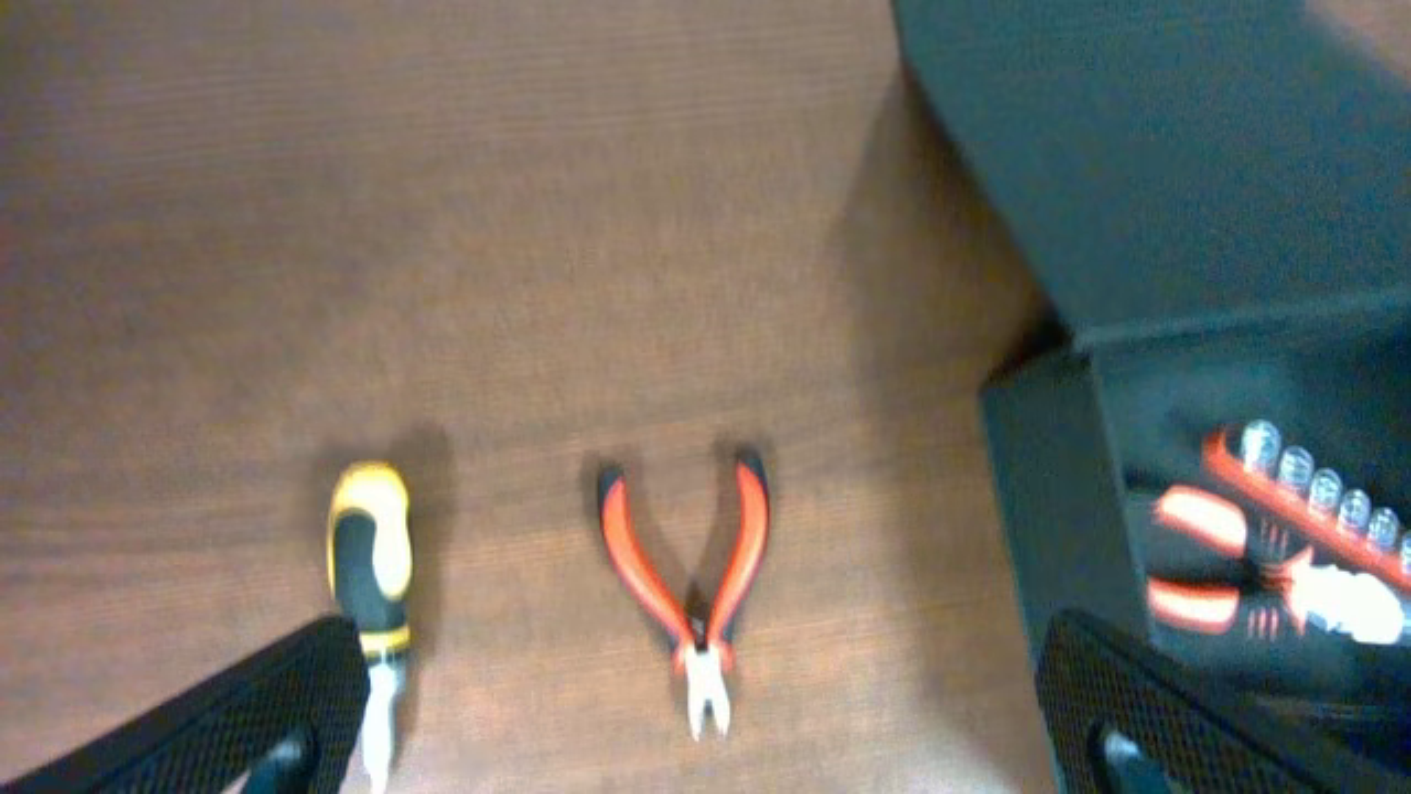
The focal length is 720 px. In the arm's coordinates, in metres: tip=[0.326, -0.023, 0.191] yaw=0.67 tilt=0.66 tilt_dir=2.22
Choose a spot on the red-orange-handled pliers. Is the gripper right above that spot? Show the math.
Red-orange-handled pliers: pixel (702, 653)
Where the gripper would land: (696, 579)
Gap right in the picture ~ 0.002 m
Gap up in the picture ~ -0.027 m
Picture right, in the arm's axes = (cos(yaw), sin(yaw)) = (cos(0.67), sin(0.67)) = (0.784, 0.621)
Picture up, in the arm's axes = (-sin(yaw), cos(yaw)) = (-0.621, 0.784)
Move = gap right * picture right + gap up * picture up = 0.002 * (0.784, 0.621) + (-0.027) * (-0.621, 0.784) = (0.018, -0.020) m
New position = tip + move = (0.326, -0.023) + (0.018, -0.020) = (0.344, -0.043) m
Length of the move = sqrt(0.018**2 + (-0.020)**2) = 0.027 m
Lined up (within 0.02 m)? 0.027 >= 0.02, so no
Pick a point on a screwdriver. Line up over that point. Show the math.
Screwdriver: pixel (369, 541)
Where the gripper would land: (696, 579)
Gap right in the picture ~ -0.120 m
Gap up in the picture ~ 0.015 m
Picture right, in the arm's axes = (cos(yaw), sin(yaw)) = (cos(0.67), sin(0.67)) = (0.784, 0.621)
Picture up, in the arm's axes = (-sin(yaw), cos(yaw)) = (-0.621, 0.784)
Move = gap right * picture right + gap up * picture up = -0.120 * (0.784, 0.621) + 0.015 * (-0.621, 0.784) = (-0.103, -0.063) m
New position = tip + move = (0.326, -0.023) + (-0.103, -0.063) = (0.223, -0.086) m
Length of the move = sqrt((-0.103)**2 + (-0.063)**2) = 0.121 m
Lined up before moving (within 0.02 m)? 0.121 >= 0.02, so no
